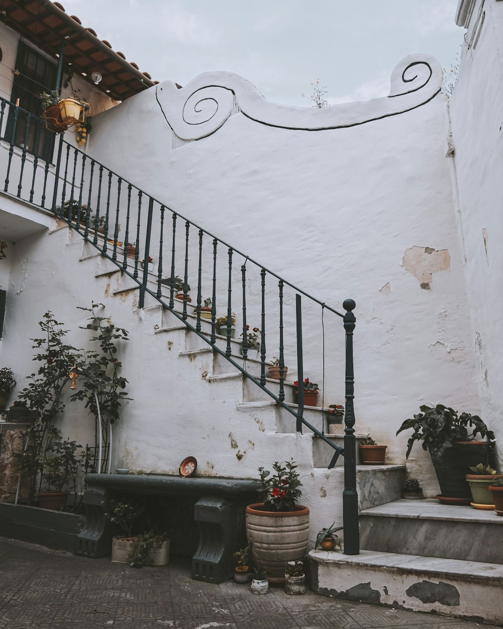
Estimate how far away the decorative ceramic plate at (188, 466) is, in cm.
354.9
